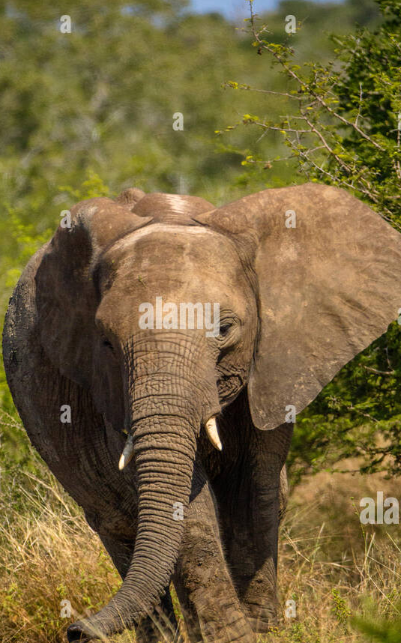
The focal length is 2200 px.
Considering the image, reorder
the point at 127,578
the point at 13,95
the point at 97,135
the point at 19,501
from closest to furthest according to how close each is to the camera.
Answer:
the point at 127,578 < the point at 19,501 < the point at 97,135 < the point at 13,95

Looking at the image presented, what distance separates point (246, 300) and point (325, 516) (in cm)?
722

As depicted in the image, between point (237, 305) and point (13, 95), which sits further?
point (13, 95)

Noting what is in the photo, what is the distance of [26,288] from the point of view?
1388cm

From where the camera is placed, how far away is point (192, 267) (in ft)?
34.7

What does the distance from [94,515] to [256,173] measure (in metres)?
5.34

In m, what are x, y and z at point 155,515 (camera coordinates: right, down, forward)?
(-0.21, 0.91, 10.32)

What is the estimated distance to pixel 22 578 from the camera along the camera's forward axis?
1512cm

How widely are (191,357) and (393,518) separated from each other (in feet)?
23.2

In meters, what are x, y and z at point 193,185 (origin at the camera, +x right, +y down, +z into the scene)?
(-0.17, -3.33, 53.80)

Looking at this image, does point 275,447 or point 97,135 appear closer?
point 275,447

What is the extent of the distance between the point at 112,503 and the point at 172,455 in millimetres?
2821

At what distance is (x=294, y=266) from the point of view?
1169 centimetres

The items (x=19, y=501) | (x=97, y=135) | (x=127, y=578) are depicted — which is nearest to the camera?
(x=127, y=578)

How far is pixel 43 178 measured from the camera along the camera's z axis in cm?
4899

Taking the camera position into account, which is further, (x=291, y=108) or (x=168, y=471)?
(x=291, y=108)

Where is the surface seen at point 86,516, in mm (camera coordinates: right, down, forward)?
(-712, 1221, 13720)

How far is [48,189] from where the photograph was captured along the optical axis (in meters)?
43.0

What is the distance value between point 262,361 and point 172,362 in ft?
3.88

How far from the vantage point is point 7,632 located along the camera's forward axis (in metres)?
14.8

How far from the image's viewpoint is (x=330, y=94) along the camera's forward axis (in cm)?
1614

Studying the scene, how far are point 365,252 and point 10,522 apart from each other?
228 inches

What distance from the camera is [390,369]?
1609 centimetres
